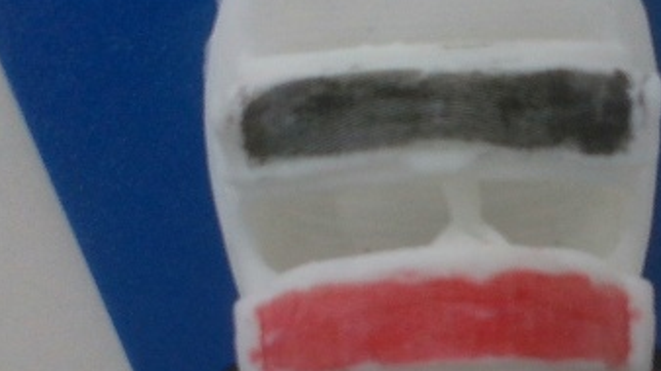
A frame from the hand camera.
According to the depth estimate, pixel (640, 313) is 15 cm from the camera.
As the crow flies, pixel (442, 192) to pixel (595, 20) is 3 cm.
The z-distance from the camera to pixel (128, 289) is 15 cm.
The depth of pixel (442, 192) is 10 cm.
